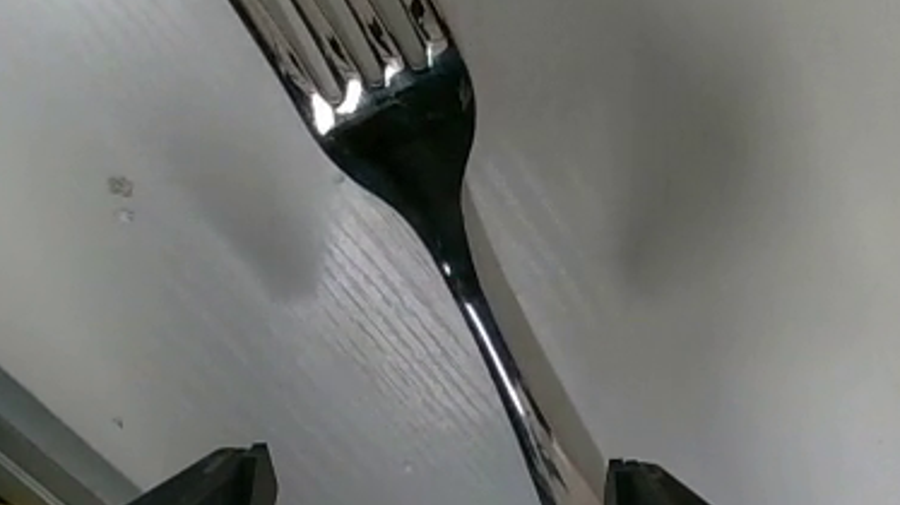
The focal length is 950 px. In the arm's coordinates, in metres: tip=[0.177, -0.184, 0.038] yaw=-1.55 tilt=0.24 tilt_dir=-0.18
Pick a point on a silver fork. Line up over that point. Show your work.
Silver fork: pixel (386, 102)
Spot straight below the gripper: (429, 354)
Gap right in the picture ≈ -0.006 m
Gap up in the picture ≈ 0.050 m
Picture right, in the arm's axes = (cos(yaw), sin(yaw)) = (cos(-1.55), sin(-1.55)) = (0.021, -1.000)
Picture up, in the arm's axes = (-sin(yaw), cos(yaw)) = (1.000, 0.021)
Move = gap right × picture right + gap up × picture up = -0.006 × (0.021, -1.000) + 0.050 × (1.000, 0.021) = (0.050, 0.007) m
Target = tip + move = (0.177, -0.184) + (0.050, 0.007) = (0.227, -0.177) m
Length of the move = √(0.050² + 0.007²) = 0.050 m
Lined up already (within 0.02 m)? 0.050 ≥ 0.02, so no
